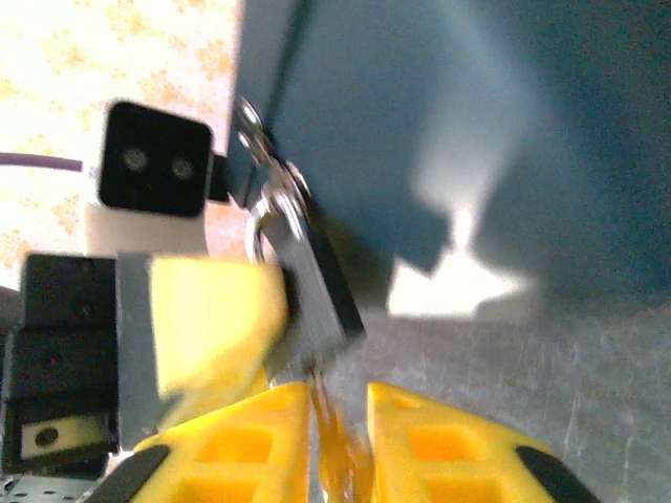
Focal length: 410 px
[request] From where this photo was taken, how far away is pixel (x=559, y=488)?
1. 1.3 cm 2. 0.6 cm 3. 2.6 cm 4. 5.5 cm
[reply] 4
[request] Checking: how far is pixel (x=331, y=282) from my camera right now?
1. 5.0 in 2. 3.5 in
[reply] 2
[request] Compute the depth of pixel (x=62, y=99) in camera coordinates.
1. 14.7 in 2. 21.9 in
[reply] 2
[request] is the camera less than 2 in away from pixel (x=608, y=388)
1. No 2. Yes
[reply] 1
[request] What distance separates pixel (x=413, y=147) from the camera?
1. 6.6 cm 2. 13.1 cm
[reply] 1
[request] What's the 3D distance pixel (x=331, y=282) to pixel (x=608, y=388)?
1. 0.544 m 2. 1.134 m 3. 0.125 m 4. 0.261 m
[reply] 3
